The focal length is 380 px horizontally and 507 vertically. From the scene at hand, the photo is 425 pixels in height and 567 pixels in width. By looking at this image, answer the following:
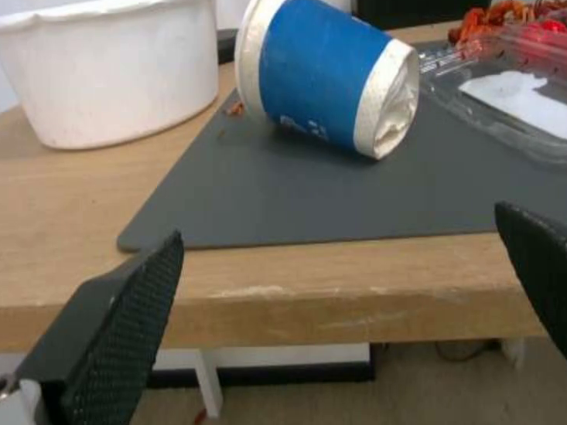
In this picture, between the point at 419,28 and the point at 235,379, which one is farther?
the point at 235,379

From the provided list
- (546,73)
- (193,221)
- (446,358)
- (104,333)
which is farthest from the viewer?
(446,358)

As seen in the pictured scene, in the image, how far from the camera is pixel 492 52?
1.179 feet

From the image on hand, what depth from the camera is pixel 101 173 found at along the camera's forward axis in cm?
30.7

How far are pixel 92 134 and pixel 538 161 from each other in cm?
34.7

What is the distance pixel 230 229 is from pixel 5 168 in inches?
10.53

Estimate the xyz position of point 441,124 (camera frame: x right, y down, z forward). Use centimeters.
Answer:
(11.9, -5.0, 27.6)

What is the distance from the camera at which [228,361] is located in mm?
1107

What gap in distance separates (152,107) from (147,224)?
0.149 m

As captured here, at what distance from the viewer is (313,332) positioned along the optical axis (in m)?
0.167

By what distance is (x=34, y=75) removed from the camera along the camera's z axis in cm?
32.2

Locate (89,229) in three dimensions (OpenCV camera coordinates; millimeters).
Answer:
(-120, 8, 240)

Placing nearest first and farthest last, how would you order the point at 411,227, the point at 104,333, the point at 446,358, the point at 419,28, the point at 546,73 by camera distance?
1. the point at 104,333
2. the point at 411,227
3. the point at 546,73
4. the point at 419,28
5. the point at 446,358

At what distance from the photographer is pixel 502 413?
92.0cm

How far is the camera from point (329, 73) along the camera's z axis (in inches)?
9.33

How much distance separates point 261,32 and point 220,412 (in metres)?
0.956

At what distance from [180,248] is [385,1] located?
59.2 cm

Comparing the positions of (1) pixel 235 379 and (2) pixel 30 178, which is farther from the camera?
(1) pixel 235 379

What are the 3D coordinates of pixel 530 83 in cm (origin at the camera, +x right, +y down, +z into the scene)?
(20.3, -8.0, 29.5)

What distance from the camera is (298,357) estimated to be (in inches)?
42.39

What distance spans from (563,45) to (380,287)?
0.270 m

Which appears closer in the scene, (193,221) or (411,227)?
(411,227)

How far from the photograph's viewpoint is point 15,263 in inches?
8.66
